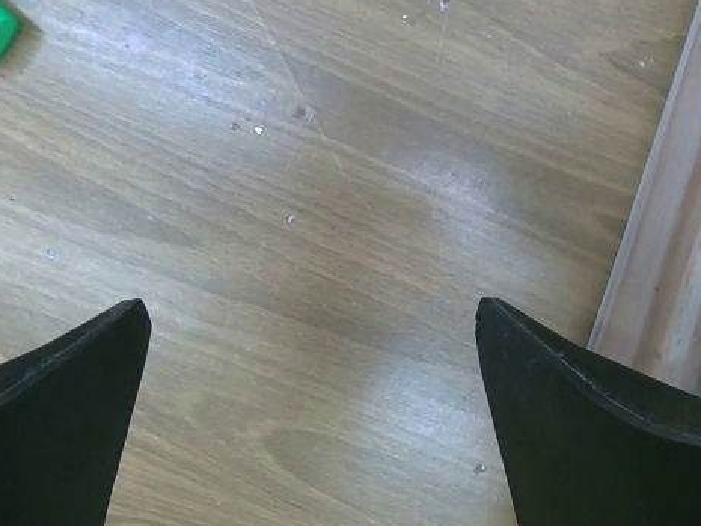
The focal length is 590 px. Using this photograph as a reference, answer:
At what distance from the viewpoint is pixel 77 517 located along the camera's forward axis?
0.110 metres

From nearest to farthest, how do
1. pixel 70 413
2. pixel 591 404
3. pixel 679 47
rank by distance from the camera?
pixel 591 404 < pixel 70 413 < pixel 679 47

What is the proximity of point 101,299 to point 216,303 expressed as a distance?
50mm

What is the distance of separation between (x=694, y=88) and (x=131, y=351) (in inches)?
8.19

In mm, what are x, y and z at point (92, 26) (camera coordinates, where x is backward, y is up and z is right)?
(-231, 96, -104)

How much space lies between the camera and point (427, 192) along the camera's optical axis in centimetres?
23.9

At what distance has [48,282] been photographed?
0.816 feet

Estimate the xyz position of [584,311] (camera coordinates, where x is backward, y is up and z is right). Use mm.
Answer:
(-245, -19, 95)

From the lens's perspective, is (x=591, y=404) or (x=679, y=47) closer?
(x=591, y=404)

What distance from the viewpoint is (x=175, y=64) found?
232mm

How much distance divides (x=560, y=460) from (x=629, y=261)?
6.18 inches

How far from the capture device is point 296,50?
231mm

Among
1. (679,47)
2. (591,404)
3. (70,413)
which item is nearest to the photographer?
(591,404)

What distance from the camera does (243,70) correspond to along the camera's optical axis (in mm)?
232

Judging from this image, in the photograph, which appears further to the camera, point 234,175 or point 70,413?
point 234,175

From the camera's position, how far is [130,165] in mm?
240

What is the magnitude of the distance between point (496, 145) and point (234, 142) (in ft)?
0.345

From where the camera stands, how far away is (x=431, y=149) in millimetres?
236

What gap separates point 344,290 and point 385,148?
0.197 feet

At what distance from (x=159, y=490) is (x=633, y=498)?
236 mm

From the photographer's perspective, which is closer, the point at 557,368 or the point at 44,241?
the point at 557,368

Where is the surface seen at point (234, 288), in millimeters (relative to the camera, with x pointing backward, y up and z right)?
(-247, -11, -49)

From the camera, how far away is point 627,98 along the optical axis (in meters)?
0.231
